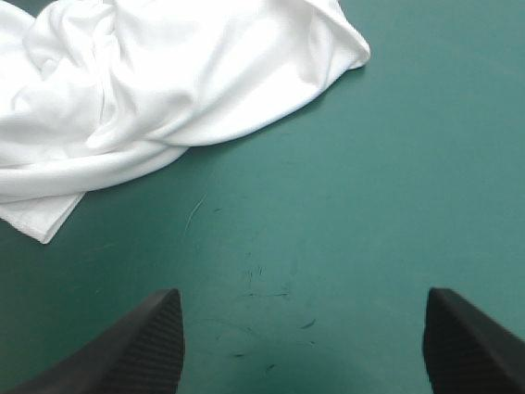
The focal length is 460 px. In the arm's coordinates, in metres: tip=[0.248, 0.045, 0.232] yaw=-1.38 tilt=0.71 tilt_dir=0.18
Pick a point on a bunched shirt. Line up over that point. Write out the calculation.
Bunched shirt: pixel (177, 83)
Where the gripper would land: (292, 348)
Offset right in the picture ≈ -0.069 m
Offset up in the picture ≈ 0.142 m
Picture right, in the arm's axes = (cos(yaw), sin(yaw)) = (cos(-1.38), sin(-1.38)) = (0.190, -0.982)
Picture up, in the arm's axes = (-sin(yaw), cos(yaw)) = (0.982, 0.190)
Move = offset right × picture right + offset up × picture up = -0.069 × (0.190, -0.982) + 0.142 × (0.982, 0.190) = (0.126, 0.095) m
New position = tip + move = (0.248, 0.045) + (0.126, 0.095) = (0.374, 0.140) m
Distance to move = √(0.126² + 0.095²) = 0.158 m
Lined up already (within 0.02 m)? 0.158 ≥ 0.02, so no
